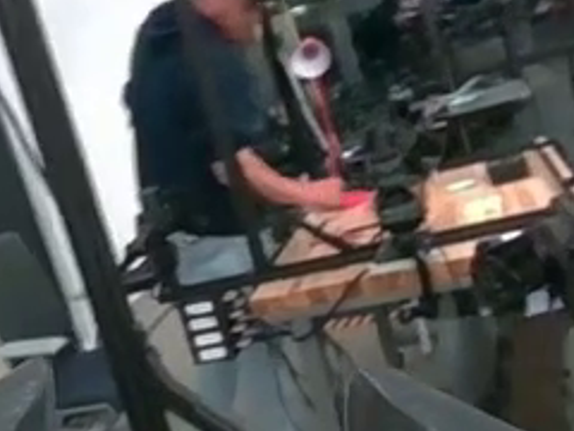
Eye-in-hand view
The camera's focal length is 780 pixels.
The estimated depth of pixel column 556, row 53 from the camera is 472 cm.
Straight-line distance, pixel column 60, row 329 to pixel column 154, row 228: 99 cm.
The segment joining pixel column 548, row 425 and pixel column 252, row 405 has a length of 141 cm.
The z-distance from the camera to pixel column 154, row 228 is 201 cm.
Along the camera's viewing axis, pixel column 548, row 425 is 69 cm out.
